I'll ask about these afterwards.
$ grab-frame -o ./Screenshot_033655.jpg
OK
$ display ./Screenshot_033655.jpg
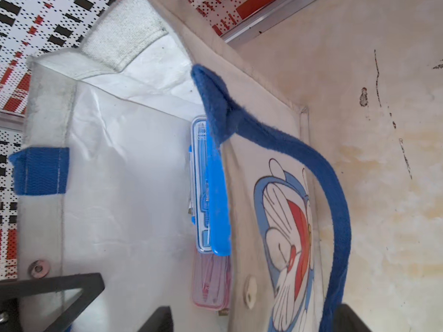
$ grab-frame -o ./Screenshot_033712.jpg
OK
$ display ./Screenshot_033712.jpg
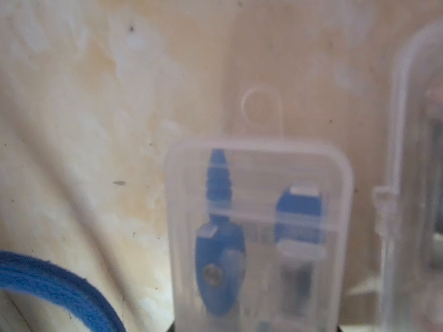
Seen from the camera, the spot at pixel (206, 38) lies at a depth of 3.0 in.
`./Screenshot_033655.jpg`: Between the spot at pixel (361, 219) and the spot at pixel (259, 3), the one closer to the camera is the spot at pixel (361, 219).
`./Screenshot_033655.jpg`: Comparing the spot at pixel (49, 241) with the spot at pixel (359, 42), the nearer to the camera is the spot at pixel (49, 241).
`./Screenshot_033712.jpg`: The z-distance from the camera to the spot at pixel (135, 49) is 3.4 in.
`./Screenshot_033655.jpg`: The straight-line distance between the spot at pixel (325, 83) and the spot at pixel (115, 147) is 10.3 in.
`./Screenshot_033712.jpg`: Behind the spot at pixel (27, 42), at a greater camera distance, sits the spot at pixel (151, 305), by 0.9 in.
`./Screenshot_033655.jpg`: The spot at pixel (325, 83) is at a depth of 12.6 in.
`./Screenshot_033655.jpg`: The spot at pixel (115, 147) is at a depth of 10.2 in.
